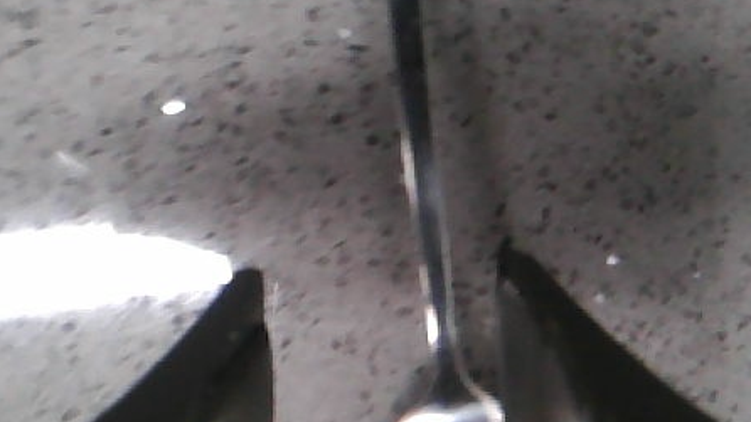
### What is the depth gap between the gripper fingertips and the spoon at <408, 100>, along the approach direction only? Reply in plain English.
The fingertips would draw even with the spoon at <408, 100> after a forward move of 2.4 in.

